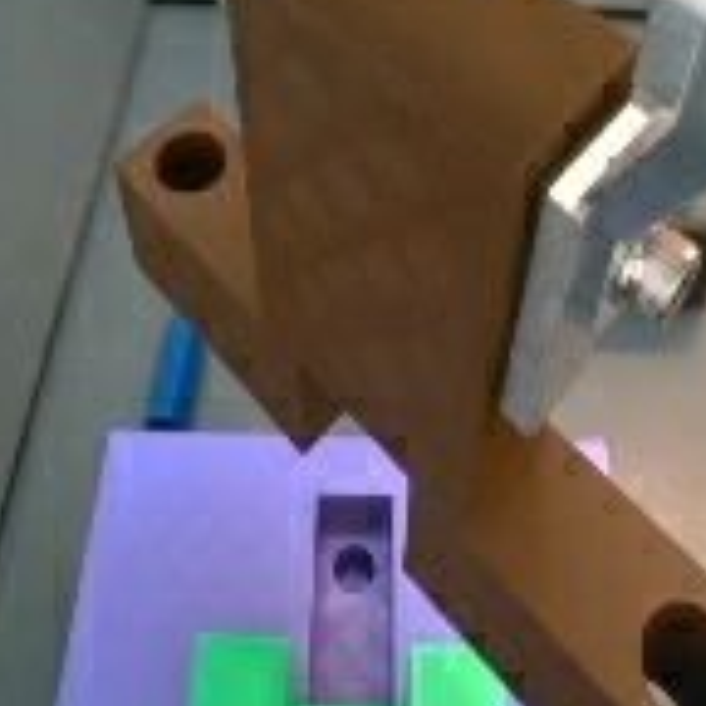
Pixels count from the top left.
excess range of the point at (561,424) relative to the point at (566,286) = 30.7 cm
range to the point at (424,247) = 13.0 cm
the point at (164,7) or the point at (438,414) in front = The point at (438,414)
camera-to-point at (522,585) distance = 15.9 cm
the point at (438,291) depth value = 13.2 cm
